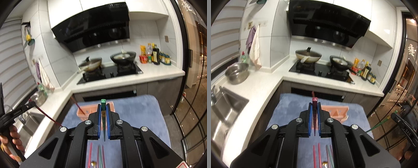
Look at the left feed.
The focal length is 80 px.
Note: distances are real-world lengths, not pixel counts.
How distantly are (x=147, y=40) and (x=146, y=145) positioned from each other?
4.348ft

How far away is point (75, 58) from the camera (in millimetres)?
1232

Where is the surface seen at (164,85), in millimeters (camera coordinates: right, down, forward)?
(647, -12, 678)

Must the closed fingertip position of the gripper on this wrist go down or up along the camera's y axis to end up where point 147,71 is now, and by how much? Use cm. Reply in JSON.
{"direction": "up", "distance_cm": 20.5}

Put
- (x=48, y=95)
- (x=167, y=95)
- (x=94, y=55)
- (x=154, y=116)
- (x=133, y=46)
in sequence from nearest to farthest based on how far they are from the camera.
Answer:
(x=154, y=116) → (x=167, y=95) → (x=48, y=95) → (x=133, y=46) → (x=94, y=55)

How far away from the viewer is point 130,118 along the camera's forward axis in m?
0.430

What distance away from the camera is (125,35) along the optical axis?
2.889ft

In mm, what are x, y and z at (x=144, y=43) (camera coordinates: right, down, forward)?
(610, -654, 979)

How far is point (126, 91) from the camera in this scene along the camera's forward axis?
2.549 ft

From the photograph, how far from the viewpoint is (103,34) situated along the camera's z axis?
2.897 feet

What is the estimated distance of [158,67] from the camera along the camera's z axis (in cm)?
78.5

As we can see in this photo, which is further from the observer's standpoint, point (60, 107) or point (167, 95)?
point (167, 95)

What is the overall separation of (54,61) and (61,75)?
0.195m

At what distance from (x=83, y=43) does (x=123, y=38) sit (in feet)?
1.798

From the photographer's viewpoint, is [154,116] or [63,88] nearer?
[154,116]

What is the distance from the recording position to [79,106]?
16.09 inches

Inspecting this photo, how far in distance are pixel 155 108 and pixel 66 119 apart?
0.641 m

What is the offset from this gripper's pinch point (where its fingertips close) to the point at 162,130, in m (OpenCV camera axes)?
(0.302, 0.194, 0.158)

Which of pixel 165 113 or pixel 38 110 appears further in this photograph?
pixel 165 113

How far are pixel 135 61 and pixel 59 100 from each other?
1.128m

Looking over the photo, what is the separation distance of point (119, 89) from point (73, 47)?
2.952 ft

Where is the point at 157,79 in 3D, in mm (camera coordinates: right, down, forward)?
(511, -69, 646)

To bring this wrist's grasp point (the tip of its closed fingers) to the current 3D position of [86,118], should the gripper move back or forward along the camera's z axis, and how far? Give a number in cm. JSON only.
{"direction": "forward", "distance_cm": 23.5}

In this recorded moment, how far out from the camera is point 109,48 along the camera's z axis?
1.100m

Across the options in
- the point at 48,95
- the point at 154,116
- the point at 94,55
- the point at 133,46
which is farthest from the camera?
the point at 94,55

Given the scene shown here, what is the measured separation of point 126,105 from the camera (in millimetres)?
526

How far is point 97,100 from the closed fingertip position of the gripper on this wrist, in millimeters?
760
